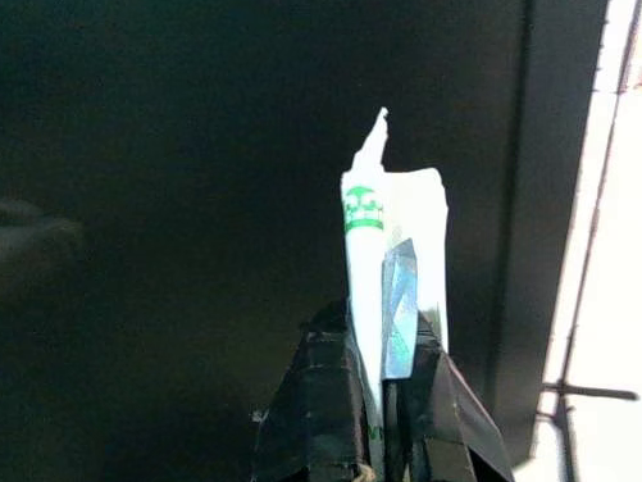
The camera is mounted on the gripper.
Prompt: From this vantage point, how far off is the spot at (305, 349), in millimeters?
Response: 82 mm

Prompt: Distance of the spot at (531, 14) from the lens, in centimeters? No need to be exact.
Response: 62 cm

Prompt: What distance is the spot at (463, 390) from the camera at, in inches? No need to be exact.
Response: 3 in

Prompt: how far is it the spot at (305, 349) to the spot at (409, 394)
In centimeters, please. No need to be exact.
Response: 2 cm

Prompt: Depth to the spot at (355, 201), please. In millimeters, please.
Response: 84 mm

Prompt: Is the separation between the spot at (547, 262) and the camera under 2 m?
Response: yes

